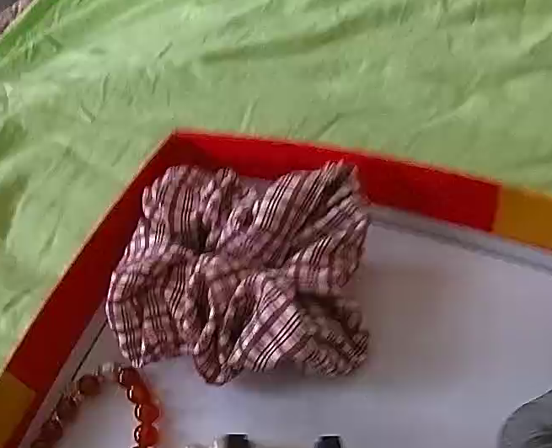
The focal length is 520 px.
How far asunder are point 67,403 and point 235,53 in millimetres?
192

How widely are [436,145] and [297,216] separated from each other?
85 millimetres

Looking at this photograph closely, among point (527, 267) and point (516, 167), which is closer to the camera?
point (527, 267)

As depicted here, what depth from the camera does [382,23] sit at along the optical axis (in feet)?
0.883

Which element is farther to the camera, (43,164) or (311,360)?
(43,164)

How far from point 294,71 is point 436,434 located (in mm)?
186

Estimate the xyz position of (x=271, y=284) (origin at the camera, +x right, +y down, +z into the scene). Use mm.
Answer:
(-1, 16, 137)

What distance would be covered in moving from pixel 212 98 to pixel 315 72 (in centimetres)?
5.2

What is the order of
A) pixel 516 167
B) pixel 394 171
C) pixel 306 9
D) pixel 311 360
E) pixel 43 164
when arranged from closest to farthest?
pixel 311 360
pixel 394 171
pixel 516 167
pixel 43 164
pixel 306 9

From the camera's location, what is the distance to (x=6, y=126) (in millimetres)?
275

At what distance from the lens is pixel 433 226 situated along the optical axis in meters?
0.173

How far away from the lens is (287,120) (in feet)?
0.764

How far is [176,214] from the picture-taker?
17.2cm

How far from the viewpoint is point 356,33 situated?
0.267 m

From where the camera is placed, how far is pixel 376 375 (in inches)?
5.79

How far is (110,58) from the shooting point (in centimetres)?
32.2

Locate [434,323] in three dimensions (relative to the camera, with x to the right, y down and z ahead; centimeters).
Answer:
(4.9, 3.0, 15.3)

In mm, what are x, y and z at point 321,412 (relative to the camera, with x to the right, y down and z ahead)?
(13, 55, 144)

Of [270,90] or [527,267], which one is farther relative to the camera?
[270,90]

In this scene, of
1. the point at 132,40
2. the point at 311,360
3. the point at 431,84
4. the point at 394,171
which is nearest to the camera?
the point at 311,360

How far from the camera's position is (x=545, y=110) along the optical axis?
205mm

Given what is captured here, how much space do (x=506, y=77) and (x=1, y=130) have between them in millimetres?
273

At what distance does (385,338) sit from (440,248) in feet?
0.128
